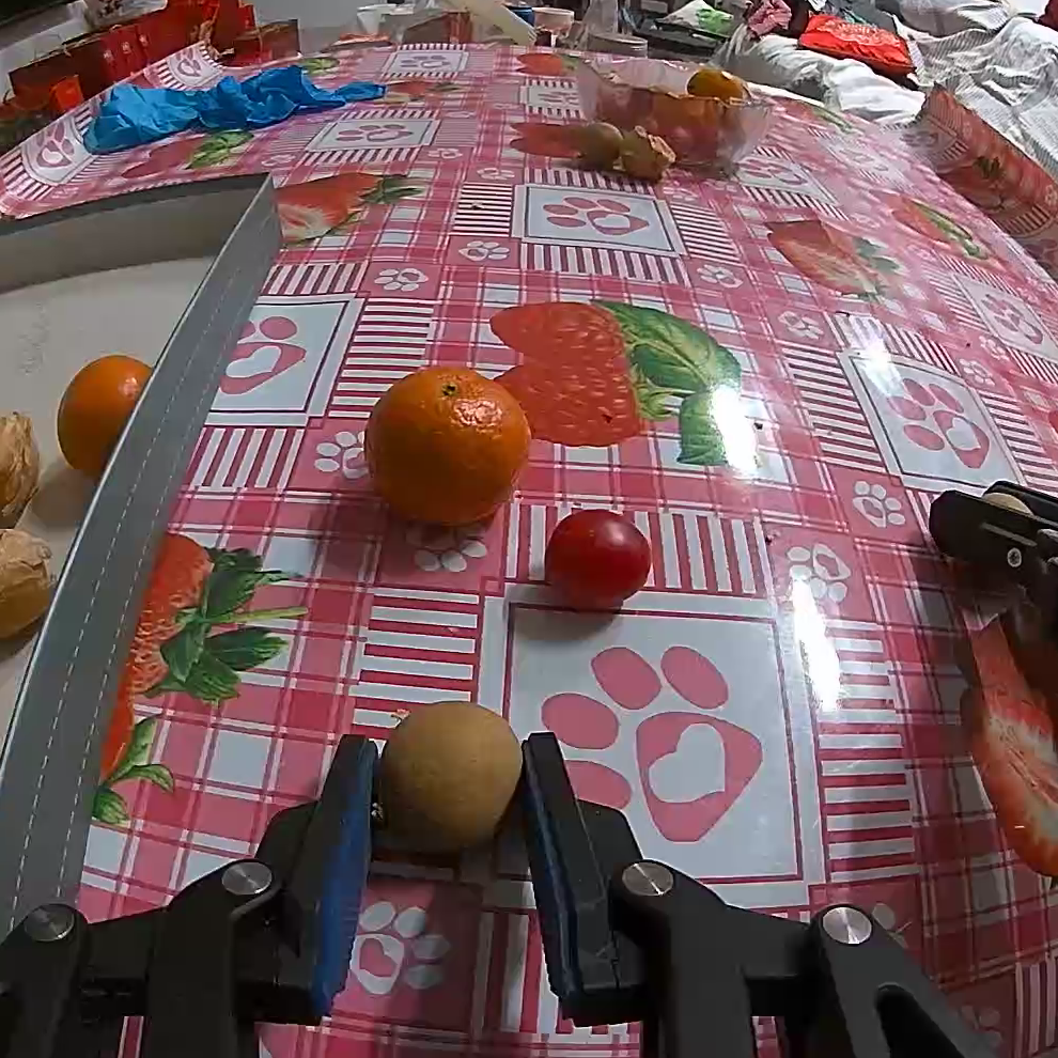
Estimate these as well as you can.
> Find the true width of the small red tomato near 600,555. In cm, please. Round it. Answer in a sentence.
The breadth of the small red tomato near 600,555 is about 2 centimetres.
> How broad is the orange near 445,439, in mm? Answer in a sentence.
In reality, the orange near 445,439 is 37 millimetres wide.
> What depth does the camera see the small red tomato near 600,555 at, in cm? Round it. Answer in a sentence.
The range from the camera to the small red tomato near 600,555 is 14 centimetres.
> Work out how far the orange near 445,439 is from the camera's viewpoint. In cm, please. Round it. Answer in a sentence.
The camera sees the orange near 445,439 at a depth of 14 centimetres.
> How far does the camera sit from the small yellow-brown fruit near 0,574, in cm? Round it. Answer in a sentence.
Measured from the camera, the small yellow-brown fruit near 0,574 is 13 centimetres away.
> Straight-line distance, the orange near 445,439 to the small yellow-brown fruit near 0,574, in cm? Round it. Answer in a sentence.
The small yellow-brown fruit near 0,574 lies at a distance from the orange near 445,439 of about 11 centimetres.
